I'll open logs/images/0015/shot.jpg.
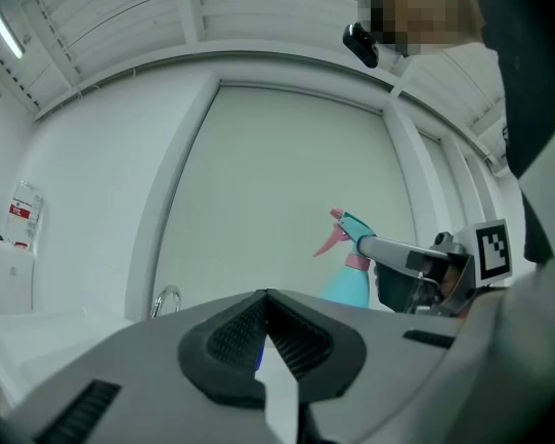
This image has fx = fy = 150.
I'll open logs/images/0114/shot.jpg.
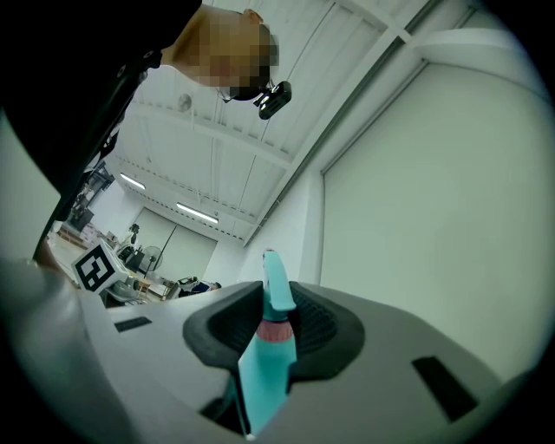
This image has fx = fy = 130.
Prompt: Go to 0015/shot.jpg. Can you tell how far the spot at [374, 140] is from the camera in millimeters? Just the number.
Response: 1026

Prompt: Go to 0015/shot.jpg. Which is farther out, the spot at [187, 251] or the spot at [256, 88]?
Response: spot at [256, 88]

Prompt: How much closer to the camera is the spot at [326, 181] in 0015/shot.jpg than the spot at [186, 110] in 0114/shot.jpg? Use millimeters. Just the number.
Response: 365

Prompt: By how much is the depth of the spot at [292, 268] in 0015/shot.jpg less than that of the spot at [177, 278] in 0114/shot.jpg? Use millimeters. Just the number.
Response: 2492

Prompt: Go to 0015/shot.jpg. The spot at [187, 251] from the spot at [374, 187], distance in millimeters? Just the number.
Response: 1109

